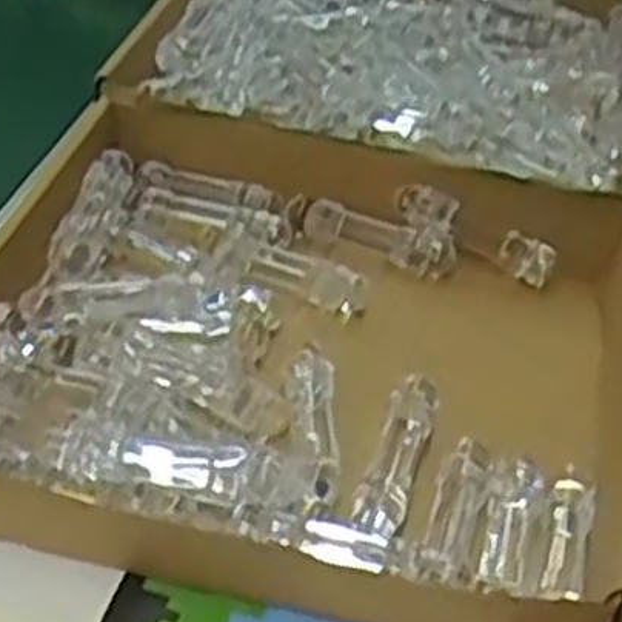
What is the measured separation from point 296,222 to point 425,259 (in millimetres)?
75

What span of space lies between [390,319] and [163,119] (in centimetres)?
17.5

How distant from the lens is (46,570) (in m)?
0.49

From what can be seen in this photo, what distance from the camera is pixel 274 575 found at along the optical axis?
0.46m

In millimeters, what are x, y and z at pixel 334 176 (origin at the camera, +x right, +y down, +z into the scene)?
(13, -75, 667)

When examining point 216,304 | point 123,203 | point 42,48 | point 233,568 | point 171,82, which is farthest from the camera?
point 42,48

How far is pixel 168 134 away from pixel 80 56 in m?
0.31

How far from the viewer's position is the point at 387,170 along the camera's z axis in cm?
65.8

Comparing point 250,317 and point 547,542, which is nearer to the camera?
point 547,542

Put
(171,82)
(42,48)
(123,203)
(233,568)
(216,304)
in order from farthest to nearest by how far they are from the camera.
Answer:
(42,48)
(171,82)
(123,203)
(216,304)
(233,568)

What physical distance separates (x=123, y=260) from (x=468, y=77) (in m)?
0.27

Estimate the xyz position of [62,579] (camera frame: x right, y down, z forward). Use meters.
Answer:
(-0.101, 0.109, 0.491)

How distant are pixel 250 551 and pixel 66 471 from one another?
0.08m

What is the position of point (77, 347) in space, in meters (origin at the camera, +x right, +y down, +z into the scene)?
(-0.109, 0.017, 0.565)

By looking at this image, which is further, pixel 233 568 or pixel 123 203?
pixel 123 203

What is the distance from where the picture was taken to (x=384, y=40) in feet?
2.54

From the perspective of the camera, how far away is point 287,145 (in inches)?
26.36

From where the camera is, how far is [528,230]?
65.2 centimetres

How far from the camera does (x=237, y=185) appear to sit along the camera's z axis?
67.6 centimetres

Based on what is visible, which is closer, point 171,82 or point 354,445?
point 354,445

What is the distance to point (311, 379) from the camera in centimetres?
57.4

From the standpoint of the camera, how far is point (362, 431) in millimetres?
620

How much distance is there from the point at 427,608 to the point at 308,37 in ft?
1.49
